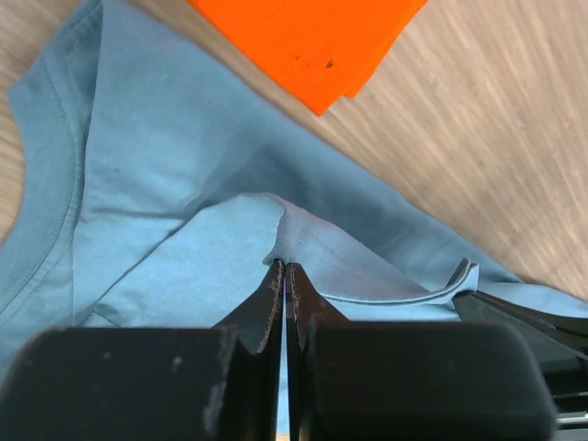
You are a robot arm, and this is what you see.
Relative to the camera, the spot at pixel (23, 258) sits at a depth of one hundred ninety-nine millimetres.
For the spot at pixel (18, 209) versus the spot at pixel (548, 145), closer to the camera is the spot at pixel (18, 209).
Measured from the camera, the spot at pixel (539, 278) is four hundred twenty-five millimetres away.
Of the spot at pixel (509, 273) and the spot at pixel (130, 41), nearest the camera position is the spot at pixel (130, 41).
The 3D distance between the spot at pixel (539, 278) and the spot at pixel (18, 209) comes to five hundred three millimetres.
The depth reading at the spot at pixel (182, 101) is one hundred ninety-one millimetres.
